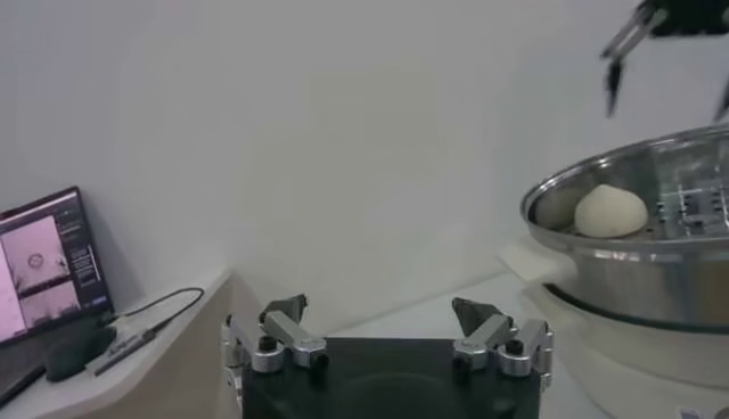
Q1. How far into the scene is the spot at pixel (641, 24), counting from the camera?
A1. 350 mm

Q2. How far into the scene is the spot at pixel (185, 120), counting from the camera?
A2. 685 mm

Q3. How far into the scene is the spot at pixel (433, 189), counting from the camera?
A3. 700 mm

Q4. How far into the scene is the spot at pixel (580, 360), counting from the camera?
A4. 402 mm

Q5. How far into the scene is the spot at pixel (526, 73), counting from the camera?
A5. 651 mm

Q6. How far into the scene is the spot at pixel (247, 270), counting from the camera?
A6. 739 mm

